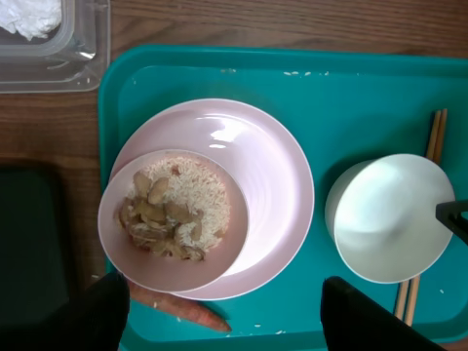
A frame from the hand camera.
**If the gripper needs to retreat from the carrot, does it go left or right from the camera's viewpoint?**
Right.

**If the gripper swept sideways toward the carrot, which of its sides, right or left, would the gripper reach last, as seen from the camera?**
Left.

